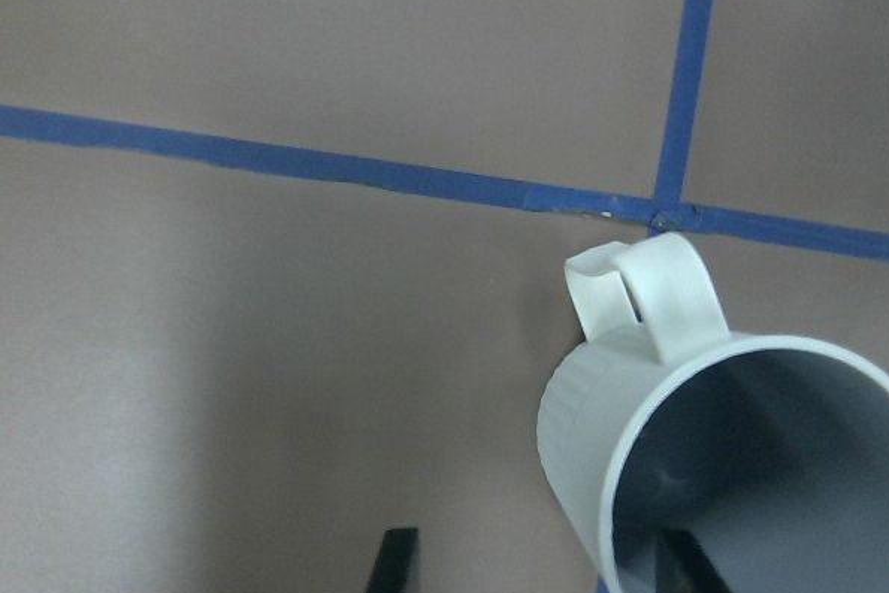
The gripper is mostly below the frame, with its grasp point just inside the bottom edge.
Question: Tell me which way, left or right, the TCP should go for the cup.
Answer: Right, that's it.

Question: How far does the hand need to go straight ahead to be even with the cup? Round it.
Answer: Around 6 centimeters forward.

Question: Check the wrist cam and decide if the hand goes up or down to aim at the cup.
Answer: Up, in the image.

